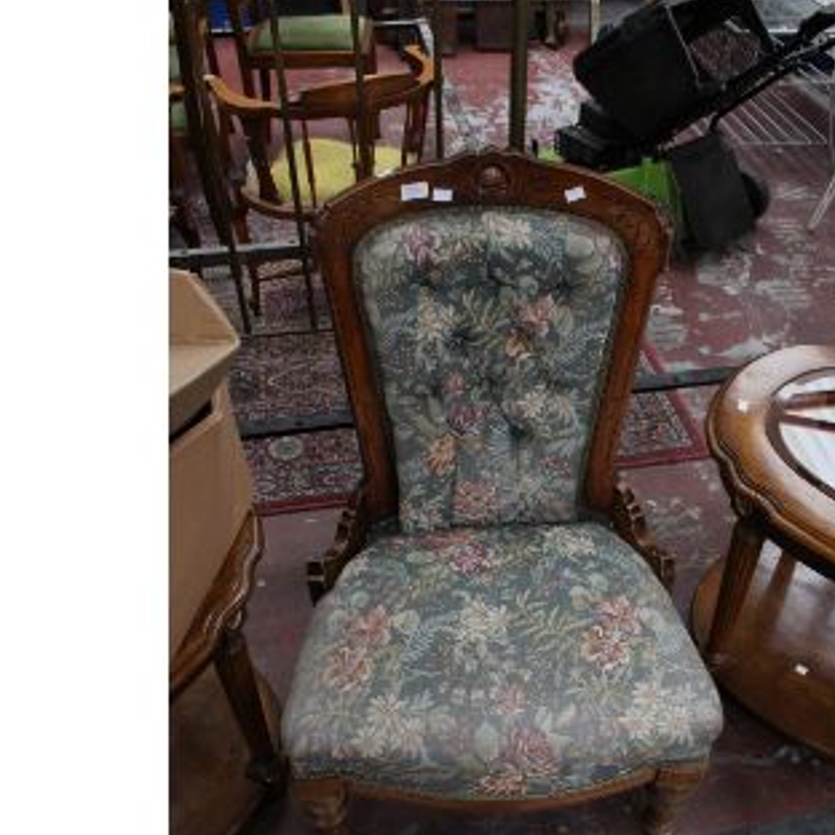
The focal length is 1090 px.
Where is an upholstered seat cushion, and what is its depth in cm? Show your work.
Position in the image: (496, 667)
Opposite edges: (293, 683), (699, 662)
Size in the image = √((699 − 293)² + (683 − 662)²) = 407 px
Physical size ≈ 50.8 cm
Depth = focal length × physical size ÷ size in the image = 1090 × 50.8 ÷ 407 = 136.0 cm
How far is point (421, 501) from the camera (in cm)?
154.5
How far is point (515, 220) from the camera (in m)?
1.374
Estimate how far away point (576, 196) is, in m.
1.369
